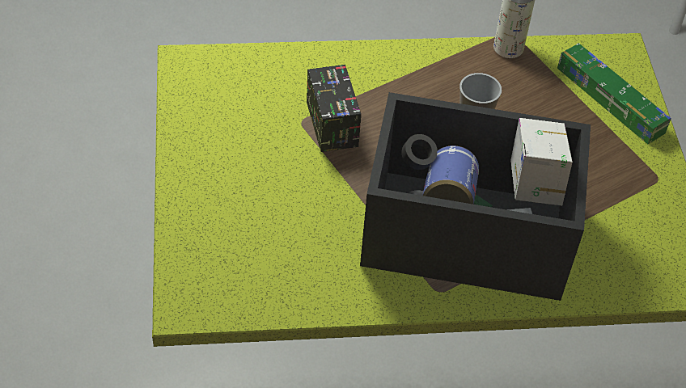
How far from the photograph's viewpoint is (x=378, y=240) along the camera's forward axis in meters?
1.718

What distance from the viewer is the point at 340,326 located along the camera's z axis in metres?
1.705

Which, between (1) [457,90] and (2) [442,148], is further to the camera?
(1) [457,90]

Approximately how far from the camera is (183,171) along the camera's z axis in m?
1.875

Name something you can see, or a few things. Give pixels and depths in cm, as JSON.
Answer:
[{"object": "box", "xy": [614, 93], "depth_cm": 197.4}]

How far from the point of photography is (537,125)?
1727 millimetres

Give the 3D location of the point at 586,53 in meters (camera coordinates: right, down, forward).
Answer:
(0.416, -0.239, 2.032)

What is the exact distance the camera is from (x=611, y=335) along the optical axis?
105.28 inches

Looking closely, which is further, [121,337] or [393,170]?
[121,337]

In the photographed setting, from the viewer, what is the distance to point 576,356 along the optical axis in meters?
2.635

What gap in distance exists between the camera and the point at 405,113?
177.8cm

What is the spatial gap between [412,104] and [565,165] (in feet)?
0.824

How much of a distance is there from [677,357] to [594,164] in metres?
0.897

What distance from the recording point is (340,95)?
1.886 metres

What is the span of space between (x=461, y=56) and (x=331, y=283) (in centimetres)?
53.7

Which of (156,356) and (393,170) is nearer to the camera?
(393,170)

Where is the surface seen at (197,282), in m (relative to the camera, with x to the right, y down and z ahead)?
(-0.212, 0.130, 1.742)

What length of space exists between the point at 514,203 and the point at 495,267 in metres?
0.177
